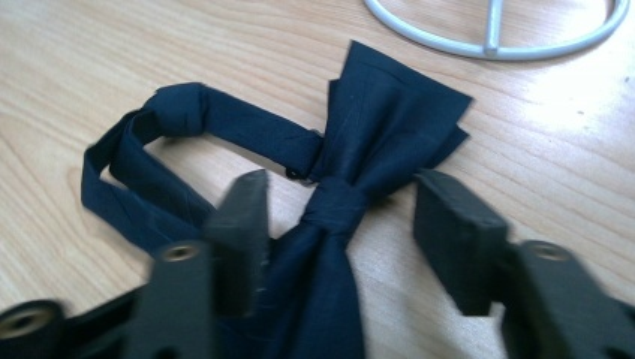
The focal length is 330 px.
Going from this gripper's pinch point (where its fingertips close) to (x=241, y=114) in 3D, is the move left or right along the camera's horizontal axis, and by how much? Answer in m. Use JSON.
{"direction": "left", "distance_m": 0.036}

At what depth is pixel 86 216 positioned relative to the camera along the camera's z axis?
11.8 cm

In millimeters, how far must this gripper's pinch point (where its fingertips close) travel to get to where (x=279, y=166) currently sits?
25

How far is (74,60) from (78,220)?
0.098 meters

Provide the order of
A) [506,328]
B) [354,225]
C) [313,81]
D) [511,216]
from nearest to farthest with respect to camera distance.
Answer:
[506,328] → [354,225] → [511,216] → [313,81]

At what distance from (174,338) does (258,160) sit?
0.263 feet

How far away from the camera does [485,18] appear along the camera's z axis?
0.536 feet

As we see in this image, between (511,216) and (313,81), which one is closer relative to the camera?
(511,216)

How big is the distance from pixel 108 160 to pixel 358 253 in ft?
0.282

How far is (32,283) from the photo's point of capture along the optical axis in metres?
0.106

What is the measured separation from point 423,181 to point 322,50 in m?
0.099

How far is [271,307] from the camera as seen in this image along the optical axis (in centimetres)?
7.7

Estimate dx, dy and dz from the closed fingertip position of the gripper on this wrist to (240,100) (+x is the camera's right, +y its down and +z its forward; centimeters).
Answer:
(-3.7, -3.5, 0.6)

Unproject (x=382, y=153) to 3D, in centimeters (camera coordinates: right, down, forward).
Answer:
(2.0, -0.8, 9.7)

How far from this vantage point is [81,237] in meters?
0.114

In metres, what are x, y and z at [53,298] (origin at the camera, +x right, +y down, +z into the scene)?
(-0.084, 0.038, 0.103)

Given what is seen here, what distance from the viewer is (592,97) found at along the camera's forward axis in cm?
13.2

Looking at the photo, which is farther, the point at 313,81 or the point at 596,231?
the point at 313,81

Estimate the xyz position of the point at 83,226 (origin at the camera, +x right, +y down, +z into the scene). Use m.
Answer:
(-0.084, 0.017, 0.116)

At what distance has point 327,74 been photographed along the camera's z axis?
149 millimetres

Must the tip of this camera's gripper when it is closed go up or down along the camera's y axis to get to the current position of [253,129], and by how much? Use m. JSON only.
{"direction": "up", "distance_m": 0.024}

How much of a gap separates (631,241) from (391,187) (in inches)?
3.11

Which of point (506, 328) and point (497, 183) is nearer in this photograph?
point (506, 328)

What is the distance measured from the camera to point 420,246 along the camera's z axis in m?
0.102

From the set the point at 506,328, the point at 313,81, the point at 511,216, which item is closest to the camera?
the point at 506,328

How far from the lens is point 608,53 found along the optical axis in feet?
0.477

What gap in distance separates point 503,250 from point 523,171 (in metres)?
0.064
